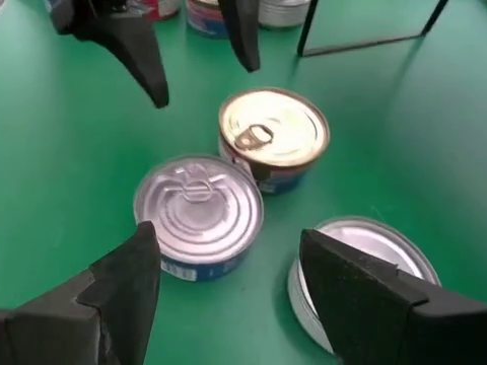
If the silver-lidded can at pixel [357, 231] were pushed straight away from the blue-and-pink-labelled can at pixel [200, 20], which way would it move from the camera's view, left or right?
Right.
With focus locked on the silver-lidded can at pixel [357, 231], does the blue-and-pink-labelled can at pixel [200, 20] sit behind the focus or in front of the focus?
Behind the focus.
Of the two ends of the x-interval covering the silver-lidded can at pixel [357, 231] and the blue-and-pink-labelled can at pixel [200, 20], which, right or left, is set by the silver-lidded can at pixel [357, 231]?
Right.
